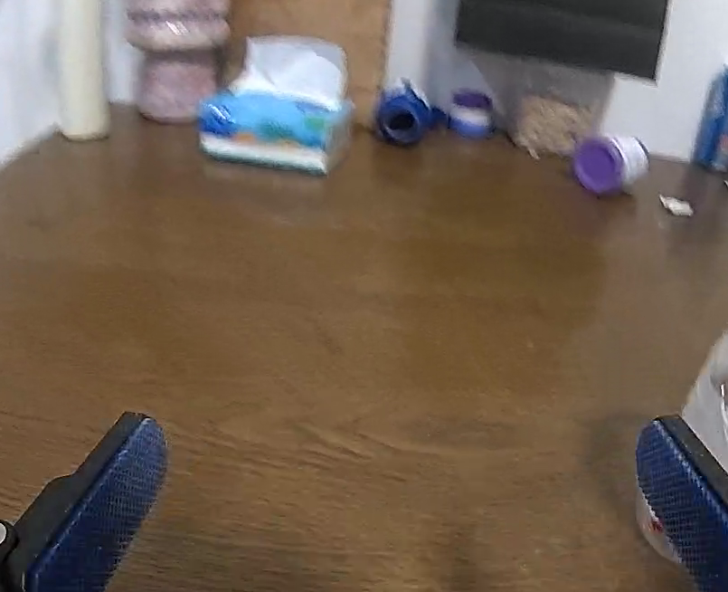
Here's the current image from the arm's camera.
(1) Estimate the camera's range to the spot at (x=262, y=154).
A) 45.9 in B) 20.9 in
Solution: B
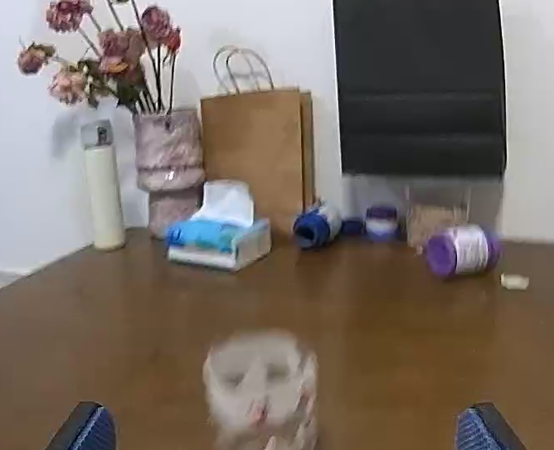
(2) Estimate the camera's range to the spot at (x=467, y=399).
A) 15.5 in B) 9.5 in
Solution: A
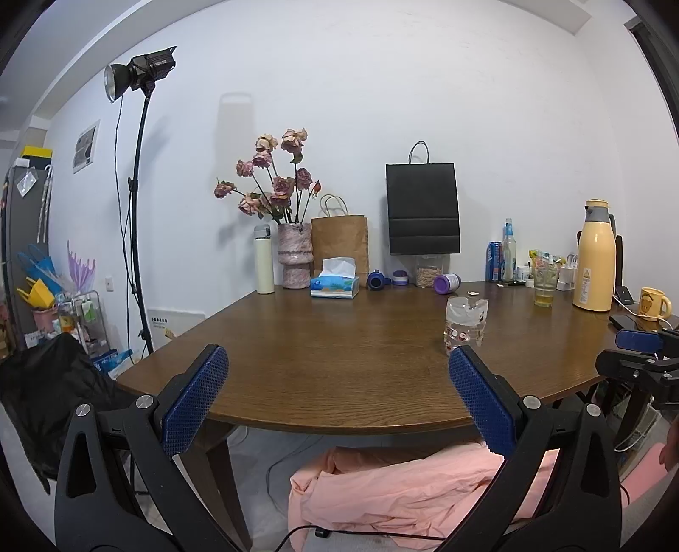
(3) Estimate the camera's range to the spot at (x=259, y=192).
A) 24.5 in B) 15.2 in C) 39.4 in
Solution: C
